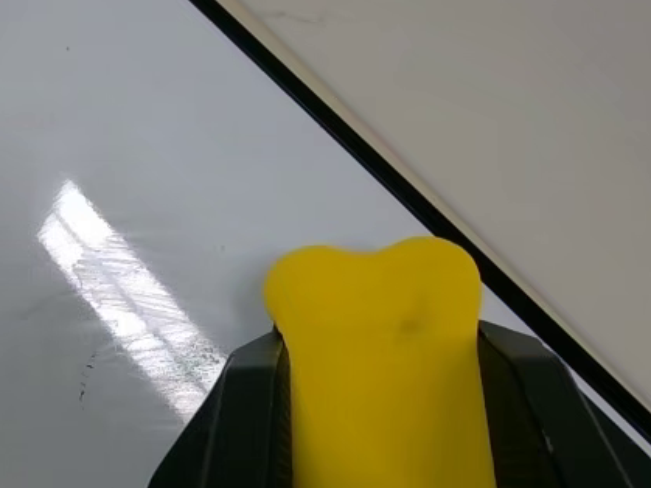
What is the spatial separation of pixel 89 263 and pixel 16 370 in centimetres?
2.3

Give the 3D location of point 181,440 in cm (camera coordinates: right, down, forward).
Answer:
(-1.7, 2.3, 7.1)

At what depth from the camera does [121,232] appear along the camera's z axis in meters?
0.117

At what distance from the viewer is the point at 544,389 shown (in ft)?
0.245

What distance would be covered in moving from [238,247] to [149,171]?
2.4 cm

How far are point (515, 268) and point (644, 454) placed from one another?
0.053 meters

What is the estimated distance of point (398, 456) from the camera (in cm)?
8.4

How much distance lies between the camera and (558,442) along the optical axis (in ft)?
0.215

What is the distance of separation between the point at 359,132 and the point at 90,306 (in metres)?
0.063

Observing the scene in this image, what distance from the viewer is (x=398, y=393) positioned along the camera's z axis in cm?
8.9

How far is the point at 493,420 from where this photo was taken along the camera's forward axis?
84 millimetres

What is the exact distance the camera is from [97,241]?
11.6 cm

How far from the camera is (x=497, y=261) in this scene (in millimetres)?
117

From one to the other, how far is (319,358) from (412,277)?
0.81 inches

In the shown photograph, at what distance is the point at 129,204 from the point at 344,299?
4.9 centimetres

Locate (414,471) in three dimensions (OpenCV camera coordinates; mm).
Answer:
(12, 32, 83)

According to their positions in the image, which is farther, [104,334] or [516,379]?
[104,334]

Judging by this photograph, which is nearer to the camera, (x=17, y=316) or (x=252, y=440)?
(x=252, y=440)

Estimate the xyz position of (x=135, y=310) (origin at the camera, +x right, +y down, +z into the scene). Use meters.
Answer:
(-0.035, 0.012, 0.112)

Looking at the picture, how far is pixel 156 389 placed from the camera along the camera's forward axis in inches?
4.21

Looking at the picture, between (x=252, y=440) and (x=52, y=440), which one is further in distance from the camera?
(x=52, y=440)
